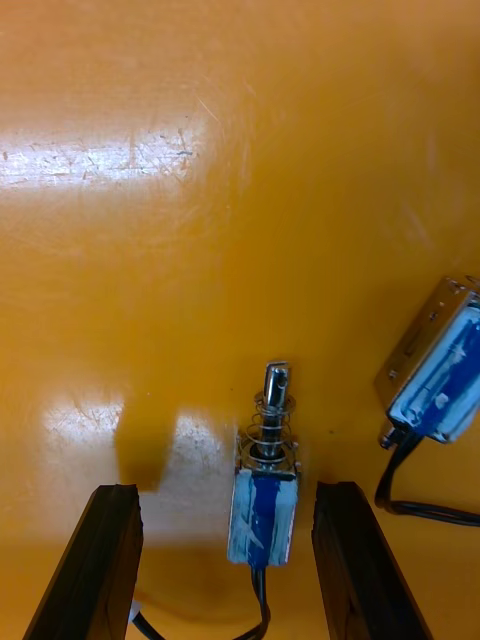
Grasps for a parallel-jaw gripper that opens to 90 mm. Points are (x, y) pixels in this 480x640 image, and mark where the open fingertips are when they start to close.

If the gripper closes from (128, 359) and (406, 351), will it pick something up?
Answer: No

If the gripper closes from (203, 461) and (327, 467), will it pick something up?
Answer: Yes

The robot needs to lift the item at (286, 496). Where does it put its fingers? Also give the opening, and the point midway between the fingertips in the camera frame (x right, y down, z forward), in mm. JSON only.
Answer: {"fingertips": [[190, 465], [336, 482]], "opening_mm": 38, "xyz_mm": [8, 42, 100]}

